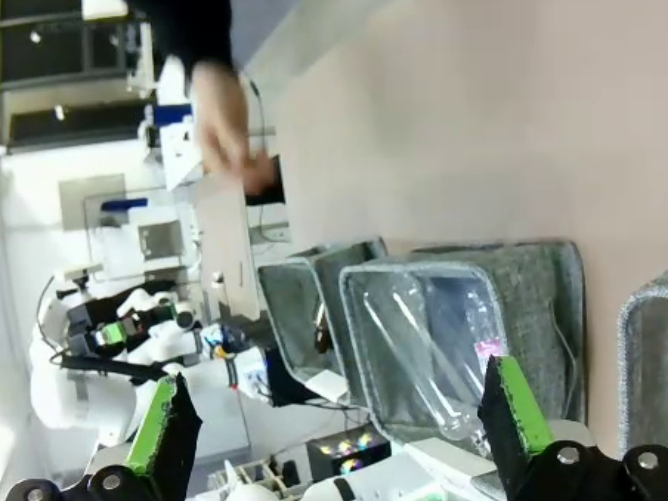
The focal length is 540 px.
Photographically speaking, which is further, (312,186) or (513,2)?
(312,186)

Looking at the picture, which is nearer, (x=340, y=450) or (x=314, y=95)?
(x=314, y=95)

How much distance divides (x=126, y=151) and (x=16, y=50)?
1.66 meters

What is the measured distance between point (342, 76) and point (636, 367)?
63.1cm

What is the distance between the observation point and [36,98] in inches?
187.93

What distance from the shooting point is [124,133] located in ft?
16.66

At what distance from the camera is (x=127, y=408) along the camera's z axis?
795 millimetres

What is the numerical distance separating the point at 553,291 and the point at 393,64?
37.1 centimetres

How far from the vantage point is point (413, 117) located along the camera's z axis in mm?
644

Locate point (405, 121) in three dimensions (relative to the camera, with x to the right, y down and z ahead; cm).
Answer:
(9.0, -16.2, 66.4)

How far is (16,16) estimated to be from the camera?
181.01 inches

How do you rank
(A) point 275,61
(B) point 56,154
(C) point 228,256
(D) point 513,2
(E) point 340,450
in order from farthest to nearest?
(B) point 56,154 > (A) point 275,61 > (E) point 340,450 > (C) point 228,256 > (D) point 513,2

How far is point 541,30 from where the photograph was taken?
0.43 m

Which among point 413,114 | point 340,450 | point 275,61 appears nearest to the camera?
point 413,114

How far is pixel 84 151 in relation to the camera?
4.97 m

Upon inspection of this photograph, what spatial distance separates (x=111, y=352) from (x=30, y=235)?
16.231ft

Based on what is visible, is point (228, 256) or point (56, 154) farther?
point (56, 154)

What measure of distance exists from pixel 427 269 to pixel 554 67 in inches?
8.48

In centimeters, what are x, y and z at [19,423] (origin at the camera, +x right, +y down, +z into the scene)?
(-303.9, 168.1, 444.4)

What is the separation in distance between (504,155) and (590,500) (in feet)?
1.51

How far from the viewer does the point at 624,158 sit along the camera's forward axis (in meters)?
0.38

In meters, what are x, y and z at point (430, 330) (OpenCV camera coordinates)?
(0.124, 0.102, 0.680)

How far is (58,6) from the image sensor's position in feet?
15.56
